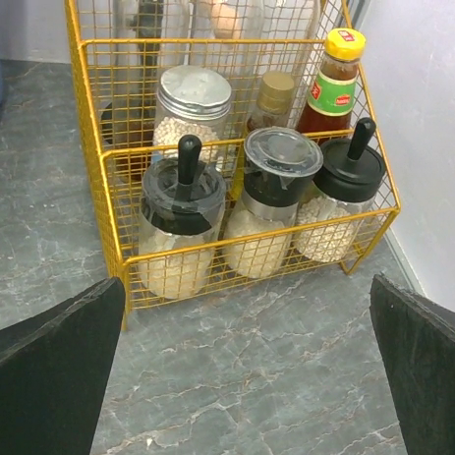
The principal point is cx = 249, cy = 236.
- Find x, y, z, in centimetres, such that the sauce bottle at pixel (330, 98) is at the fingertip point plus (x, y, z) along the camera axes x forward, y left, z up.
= 22.8, -7.4, 14.0
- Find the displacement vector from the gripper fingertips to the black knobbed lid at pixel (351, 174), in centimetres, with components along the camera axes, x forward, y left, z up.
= 21.4, -8.9, 7.0
